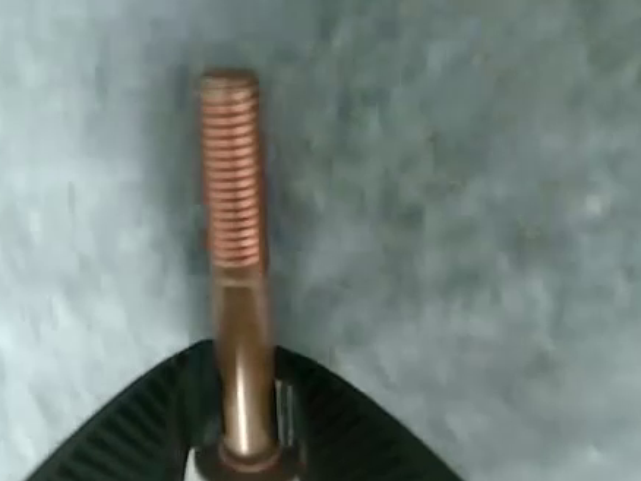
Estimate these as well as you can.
The distance between the lens and the point at column 619, row 165 is 11cm.
The estimated depth of the copper bolt at column 233, row 239 from the camera is 10cm.
Comparing the point at column 517, row 358 with the point at column 568, row 3, the object at greater depth is the point at column 517, row 358.
